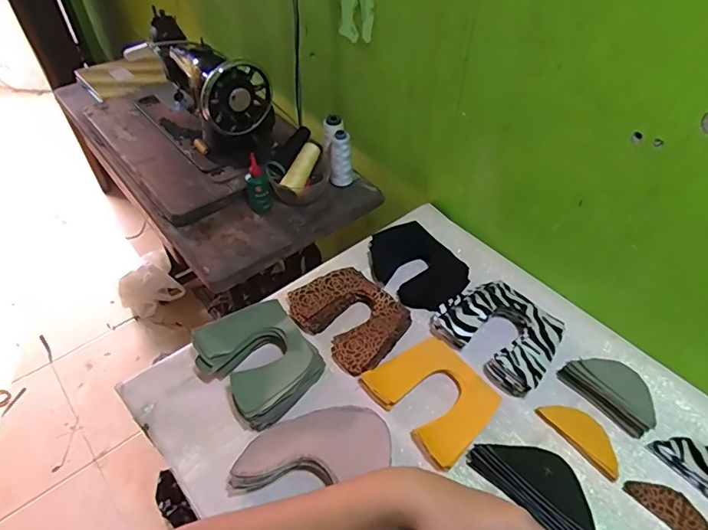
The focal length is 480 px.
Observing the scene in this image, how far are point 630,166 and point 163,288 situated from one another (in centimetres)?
148.0

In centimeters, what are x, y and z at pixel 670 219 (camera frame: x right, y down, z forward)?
(39.0, -5.6, 58.9)

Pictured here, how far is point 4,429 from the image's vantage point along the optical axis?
1453mm

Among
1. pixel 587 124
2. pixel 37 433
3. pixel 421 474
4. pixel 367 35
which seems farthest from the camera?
pixel 37 433

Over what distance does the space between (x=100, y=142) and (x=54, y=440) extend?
35.70 inches

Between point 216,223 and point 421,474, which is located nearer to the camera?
point 421,474

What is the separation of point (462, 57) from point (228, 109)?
435mm

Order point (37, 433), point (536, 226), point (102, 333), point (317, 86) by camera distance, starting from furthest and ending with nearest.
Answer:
point (102, 333), point (37, 433), point (317, 86), point (536, 226)

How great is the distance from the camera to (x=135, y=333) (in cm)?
166.1

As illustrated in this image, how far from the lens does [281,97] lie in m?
1.268

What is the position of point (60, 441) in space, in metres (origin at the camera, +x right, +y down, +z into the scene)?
(-0.865, 0.520, 1.405)

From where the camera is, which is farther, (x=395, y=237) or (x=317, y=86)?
(x=317, y=86)

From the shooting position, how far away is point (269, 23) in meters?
1.151

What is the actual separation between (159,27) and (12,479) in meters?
1.268

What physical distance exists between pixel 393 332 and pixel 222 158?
553 mm

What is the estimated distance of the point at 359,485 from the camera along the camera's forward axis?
1.095 feet

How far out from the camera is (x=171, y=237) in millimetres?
883

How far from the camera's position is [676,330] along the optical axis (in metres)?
0.657

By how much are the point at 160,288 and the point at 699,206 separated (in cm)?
154.0

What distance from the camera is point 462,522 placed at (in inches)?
12.31

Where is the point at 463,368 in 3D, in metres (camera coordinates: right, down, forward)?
(0.150, 0.141, 0.655)

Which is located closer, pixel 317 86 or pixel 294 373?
pixel 294 373

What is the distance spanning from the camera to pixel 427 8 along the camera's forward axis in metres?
0.738
